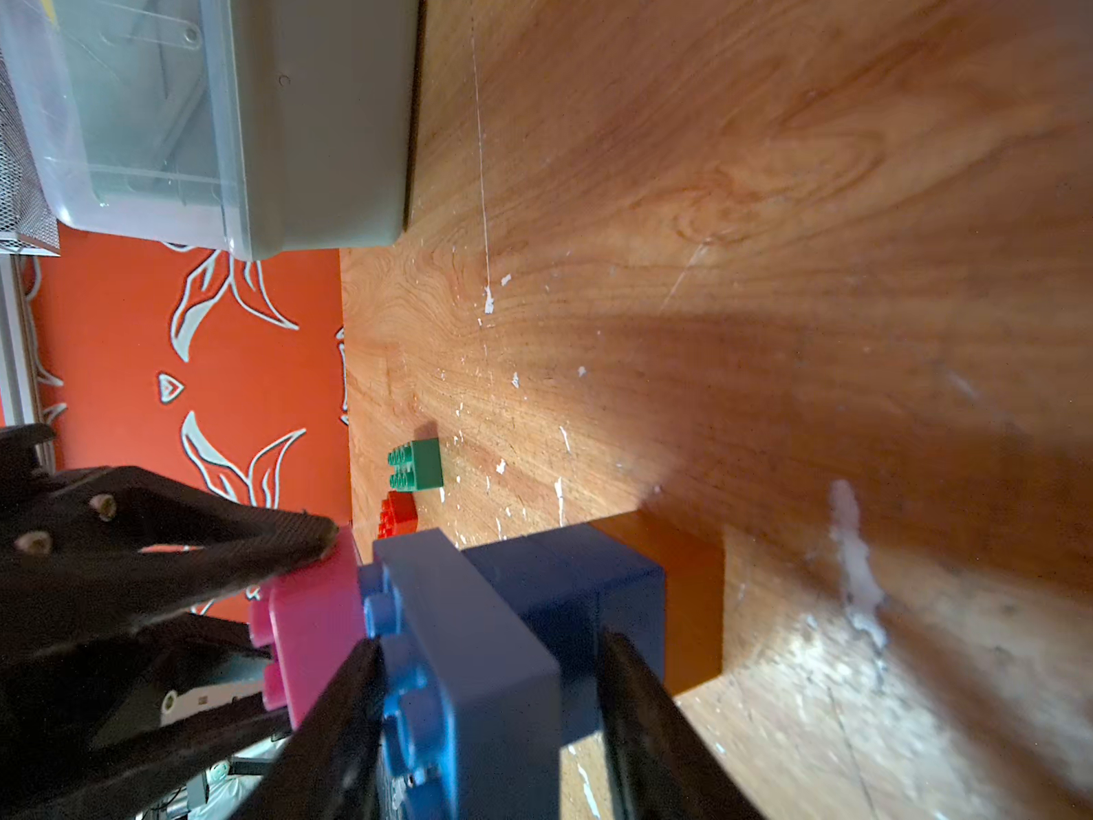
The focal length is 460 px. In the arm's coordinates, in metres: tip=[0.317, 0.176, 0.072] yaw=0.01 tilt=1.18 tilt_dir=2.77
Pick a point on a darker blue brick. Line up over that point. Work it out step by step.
Darker blue brick: at (565, 588)
Going straight down, the gripper lands at: (655, 613)
Gap right in the image ≈ 0.001 m
Gap up in the image ≈ 0.012 m
Image right, in the arm's axes = (cos(yaw), sin(yaw)) = (cos(0.01), sin(0.01)) = (1.000, 0.010)
Image up, in the arm's axes = (-sin(yaw), cos(yaw)) = (-0.010, 1.000)
Move = gap right × image right + gap up × image up = 0.001 × (1.000, 0.010) + 0.012 × (-0.010, 1.000) = (0.001, 0.012) m
New position = tip + move = (0.317, 0.176) + (0.001, 0.012) = (0.318, 0.188) m
Distance to move = √(0.001² + 0.012²) = 0.012 m
Lined up to begin with (within 0.02 m)? 0.012 < 0.02, so yes
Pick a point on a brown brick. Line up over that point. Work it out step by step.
Brown brick: at (692, 602)
Going straight down, the gripper lands at: (655, 613)
Gap right in the image ≈ 0.005 m
Gap up in the image ≈ 0.004 m
Image right, in the arm's axes = (cos(yaw), sin(yaw)) = (cos(0.01), sin(0.01)) = (1.000, 0.010)
Image up, in the arm's axes = (-sin(yaw), cos(yaw)) = (-0.010, 1.000)
Move = gap right × image right + gap up × image up = 0.005 × (1.000, 0.010) + 0.004 × (-0.010, 1.000) = (0.005, 0.004) m
New position = tip + move = (0.317, 0.176) + (0.005, 0.004) = (0.322, 0.180) m
Distance to move = √(0.005² + 0.004²) = 0.006 m
Lined up to begin with (within 0.02 m)? 0.006 < 0.02, so yes
